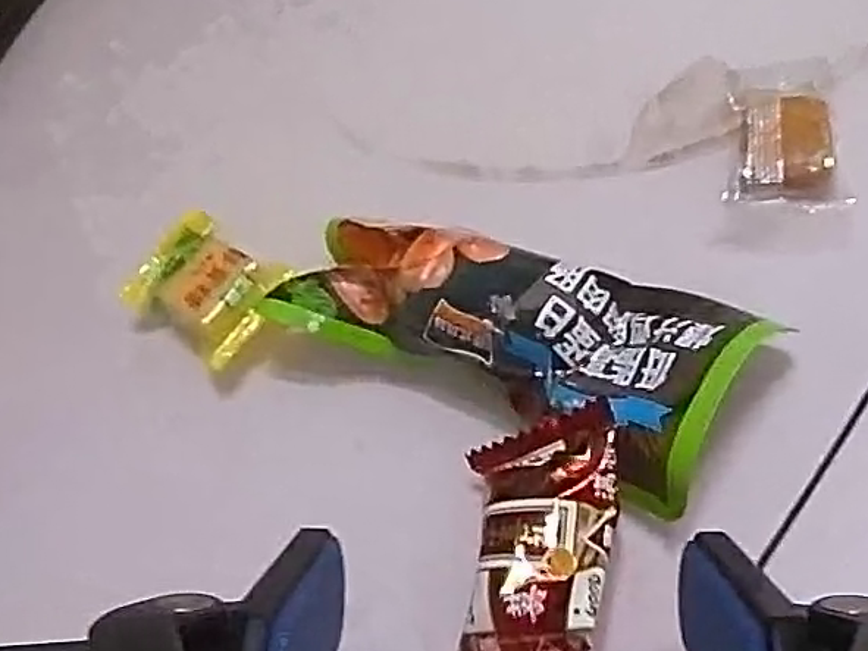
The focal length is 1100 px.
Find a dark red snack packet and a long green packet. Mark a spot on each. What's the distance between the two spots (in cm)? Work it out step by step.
Dark red snack packet: pixel (548, 532), depth ≈ 19.4 cm
Long green packet: pixel (564, 332), depth ≈ 21.3 cm
Gap across the image ≈ 3.5 cm
Depth gap = 21.3 − 19.4 = 1.9 cm
Total distance = √(gap across the image² + depth gap²) = √(3.5² + 1.9²) = 4.0 cm
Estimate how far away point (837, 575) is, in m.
0.193
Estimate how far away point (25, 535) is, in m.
0.250
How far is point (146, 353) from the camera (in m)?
0.273
